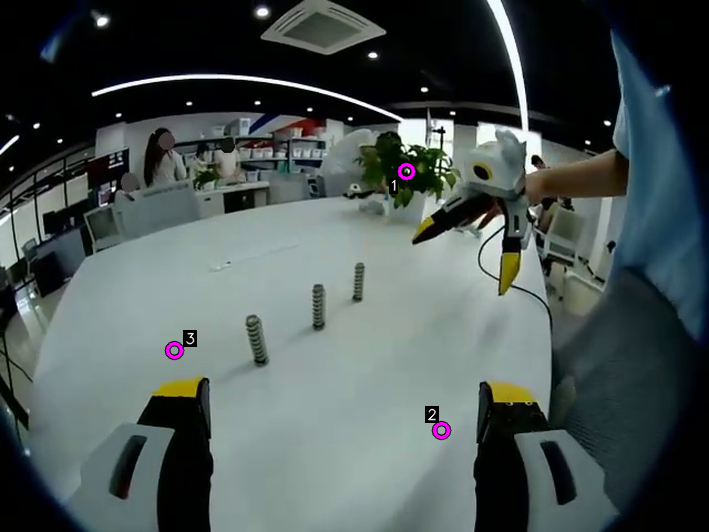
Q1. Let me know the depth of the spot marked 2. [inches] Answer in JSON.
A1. {"result_in": 6.2}

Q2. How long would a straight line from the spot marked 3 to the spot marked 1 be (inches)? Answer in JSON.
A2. {"result_in": 31.6}

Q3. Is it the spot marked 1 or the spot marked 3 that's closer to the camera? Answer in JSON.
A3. {"result": "spot marked 3"}

